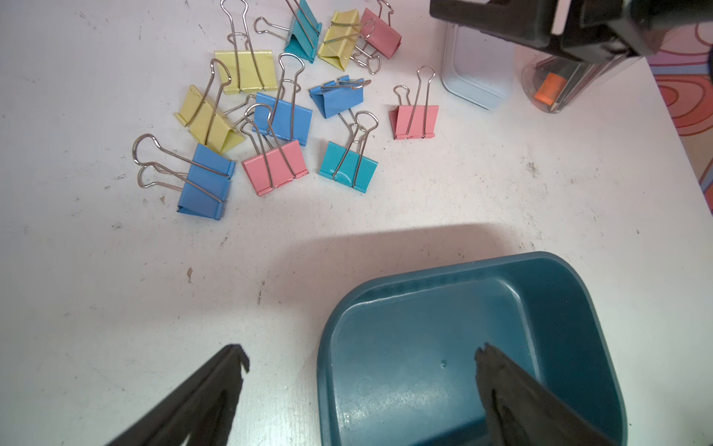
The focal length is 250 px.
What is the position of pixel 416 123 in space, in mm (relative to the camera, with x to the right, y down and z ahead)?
(69, -104, 290)

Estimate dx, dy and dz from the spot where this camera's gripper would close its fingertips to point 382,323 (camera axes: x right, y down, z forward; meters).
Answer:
(0.023, 0.037, 0.129)

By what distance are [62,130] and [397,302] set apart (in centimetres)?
30.9

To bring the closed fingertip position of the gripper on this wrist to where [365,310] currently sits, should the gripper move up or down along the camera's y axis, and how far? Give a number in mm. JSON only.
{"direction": "down", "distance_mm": 26}

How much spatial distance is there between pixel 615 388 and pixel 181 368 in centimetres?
33.5

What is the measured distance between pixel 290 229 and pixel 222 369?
5.89 inches

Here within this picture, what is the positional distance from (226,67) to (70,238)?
0.18 m

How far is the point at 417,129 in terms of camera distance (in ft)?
0.95

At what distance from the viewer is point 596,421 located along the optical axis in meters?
0.20

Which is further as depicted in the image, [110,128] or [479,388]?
[110,128]

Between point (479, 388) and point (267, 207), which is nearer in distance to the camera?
point (479, 388)

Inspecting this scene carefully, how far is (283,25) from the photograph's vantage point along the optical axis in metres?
0.28

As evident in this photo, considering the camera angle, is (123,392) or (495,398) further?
(123,392)

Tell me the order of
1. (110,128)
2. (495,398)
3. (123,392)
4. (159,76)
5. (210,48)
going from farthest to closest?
(210,48), (159,76), (110,128), (123,392), (495,398)

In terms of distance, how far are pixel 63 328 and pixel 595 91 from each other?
27.84 inches

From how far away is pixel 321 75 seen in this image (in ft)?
0.91

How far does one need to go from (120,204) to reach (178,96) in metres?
0.10

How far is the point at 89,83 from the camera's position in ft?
0.69

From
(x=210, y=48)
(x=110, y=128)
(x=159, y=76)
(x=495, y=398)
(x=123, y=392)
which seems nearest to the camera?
(x=495, y=398)

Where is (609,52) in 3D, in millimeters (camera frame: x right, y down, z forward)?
(137, -85, 135)

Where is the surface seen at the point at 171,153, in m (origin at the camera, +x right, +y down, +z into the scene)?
(-0.160, -0.053, 0.215)

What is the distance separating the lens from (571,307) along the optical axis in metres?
0.23

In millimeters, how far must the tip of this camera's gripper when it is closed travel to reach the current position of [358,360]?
131

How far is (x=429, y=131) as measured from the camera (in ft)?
0.97

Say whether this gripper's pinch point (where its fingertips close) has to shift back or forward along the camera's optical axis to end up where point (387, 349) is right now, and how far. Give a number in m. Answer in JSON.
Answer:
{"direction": "forward", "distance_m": 0.124}

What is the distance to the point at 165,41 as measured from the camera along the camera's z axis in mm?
239

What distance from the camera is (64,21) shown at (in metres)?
0.22
